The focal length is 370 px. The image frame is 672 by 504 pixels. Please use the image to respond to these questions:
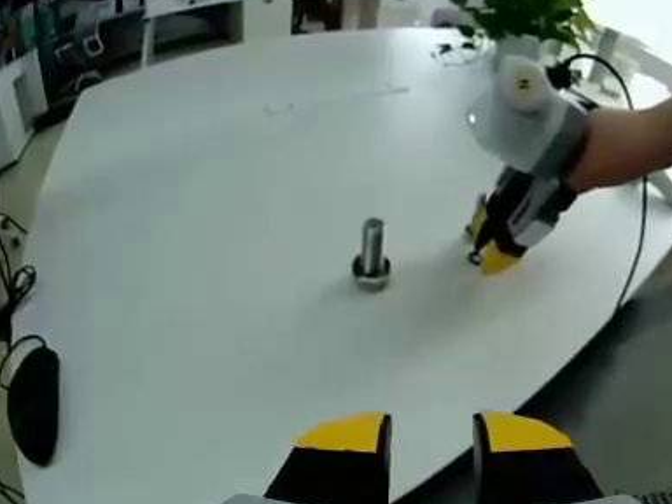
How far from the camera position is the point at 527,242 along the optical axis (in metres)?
0.28

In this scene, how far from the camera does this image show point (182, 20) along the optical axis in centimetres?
367.9

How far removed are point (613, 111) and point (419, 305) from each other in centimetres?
23.2

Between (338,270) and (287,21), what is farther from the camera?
(287,21)

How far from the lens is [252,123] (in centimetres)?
58.0

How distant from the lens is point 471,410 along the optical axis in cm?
24.7

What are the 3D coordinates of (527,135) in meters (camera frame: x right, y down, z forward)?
(0.126, -0.080, 0.217)

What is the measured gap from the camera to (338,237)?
38.3 cm

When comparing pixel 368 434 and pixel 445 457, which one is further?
pixel 445 457

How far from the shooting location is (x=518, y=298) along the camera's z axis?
1.047 feet

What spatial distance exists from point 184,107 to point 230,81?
149mm

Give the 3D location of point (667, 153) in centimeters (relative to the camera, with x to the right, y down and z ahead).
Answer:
(22.8, -7.3, 17.7)

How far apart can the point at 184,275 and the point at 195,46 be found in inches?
167.48

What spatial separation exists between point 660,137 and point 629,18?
9.009ft

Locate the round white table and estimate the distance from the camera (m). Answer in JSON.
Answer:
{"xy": [193, 224], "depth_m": 0.403}

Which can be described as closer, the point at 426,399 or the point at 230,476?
the point at 230,476

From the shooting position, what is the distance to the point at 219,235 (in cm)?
38.9

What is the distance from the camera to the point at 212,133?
1.834ft

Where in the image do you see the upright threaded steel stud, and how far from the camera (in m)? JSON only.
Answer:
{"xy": [370, 251], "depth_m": 0.306}
